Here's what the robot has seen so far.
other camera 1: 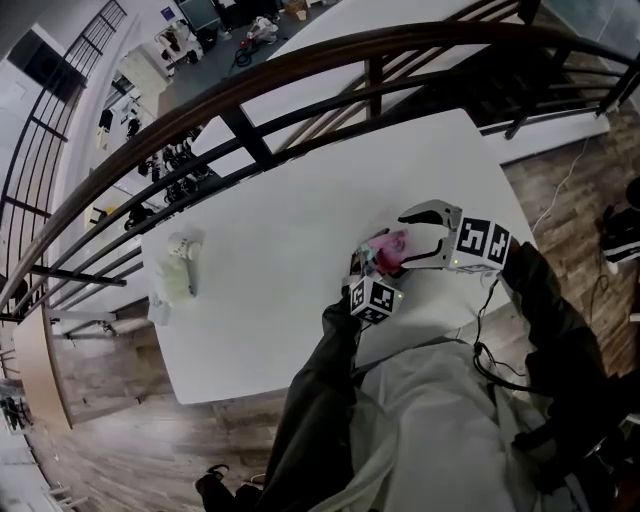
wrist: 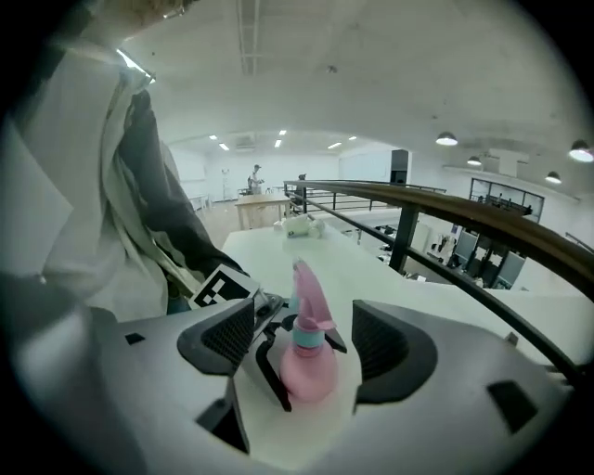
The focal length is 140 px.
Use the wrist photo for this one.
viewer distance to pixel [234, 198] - 566 centimetres
